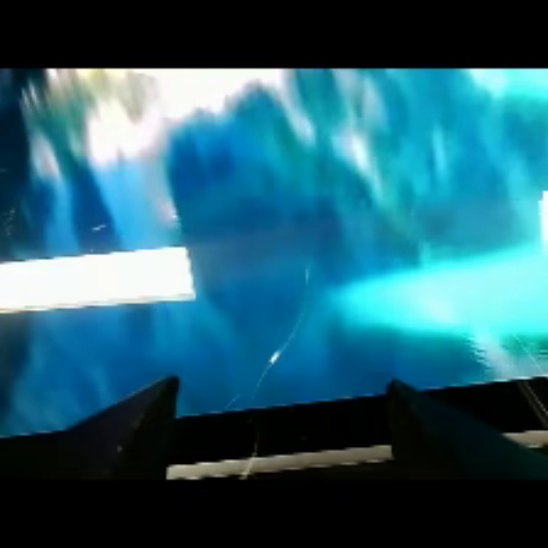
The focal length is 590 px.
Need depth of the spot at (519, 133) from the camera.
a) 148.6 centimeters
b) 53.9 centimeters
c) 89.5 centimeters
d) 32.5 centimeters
d)
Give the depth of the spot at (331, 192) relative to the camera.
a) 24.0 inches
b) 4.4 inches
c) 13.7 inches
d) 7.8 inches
c)
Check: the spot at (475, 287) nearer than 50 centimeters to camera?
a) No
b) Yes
b)
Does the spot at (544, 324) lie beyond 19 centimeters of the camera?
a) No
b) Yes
b)
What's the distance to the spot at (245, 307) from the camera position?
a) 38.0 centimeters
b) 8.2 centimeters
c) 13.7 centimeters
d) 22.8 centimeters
a)
